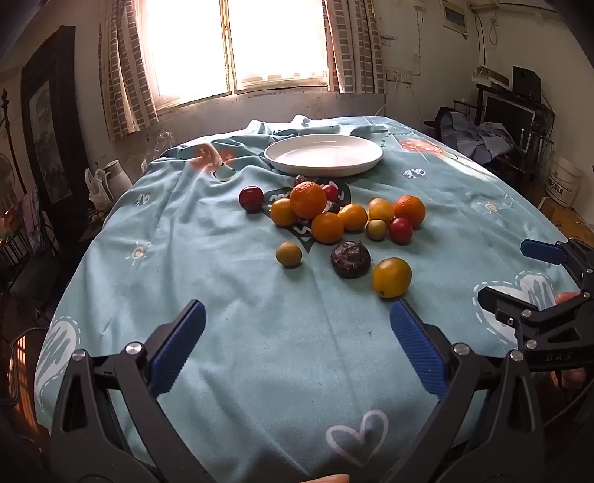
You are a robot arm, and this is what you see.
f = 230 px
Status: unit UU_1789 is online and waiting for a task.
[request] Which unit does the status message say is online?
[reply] UU_1789
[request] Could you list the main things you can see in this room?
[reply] Assorted fruit, a plate, a cloth-covered table, gripper jaws, curtains, a window, a pitcher and a bucket
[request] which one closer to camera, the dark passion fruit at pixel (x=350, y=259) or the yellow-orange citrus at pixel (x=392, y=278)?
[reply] yellow-orange citrus
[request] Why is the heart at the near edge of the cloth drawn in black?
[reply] It isn't black; that heart outline is a pale whitish color.
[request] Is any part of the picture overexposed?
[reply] Yes, the window is so bright that it is washed out to white.
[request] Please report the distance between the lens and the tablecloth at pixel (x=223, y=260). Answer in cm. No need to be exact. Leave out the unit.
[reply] 27
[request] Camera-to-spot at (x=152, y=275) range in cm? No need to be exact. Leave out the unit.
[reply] 25
